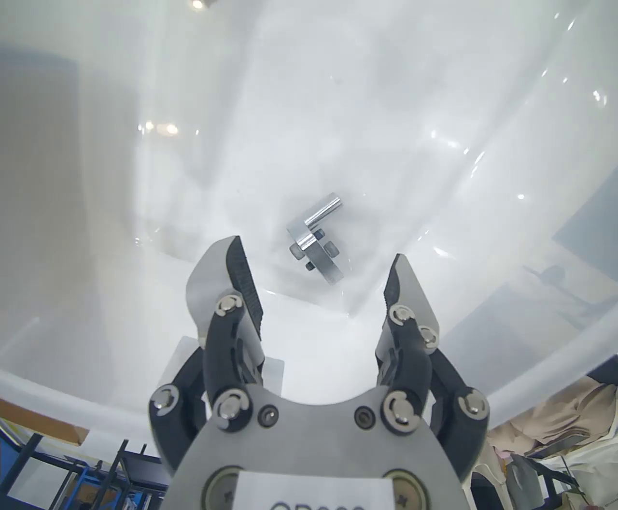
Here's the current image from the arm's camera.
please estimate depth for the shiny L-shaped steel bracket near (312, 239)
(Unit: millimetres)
Close to 136 millimetres.
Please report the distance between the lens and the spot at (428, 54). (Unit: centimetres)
The depth is 9.7 centimetres.
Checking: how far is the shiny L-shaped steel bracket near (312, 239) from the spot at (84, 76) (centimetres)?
They're about 13.7 centimetres apart.
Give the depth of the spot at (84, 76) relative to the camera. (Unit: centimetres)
It's 9.8 centimetres away.
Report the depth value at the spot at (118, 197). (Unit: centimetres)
The camera is 13.1 centimetres from the spot at (118, 197).
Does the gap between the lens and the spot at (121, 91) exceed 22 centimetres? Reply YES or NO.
NO
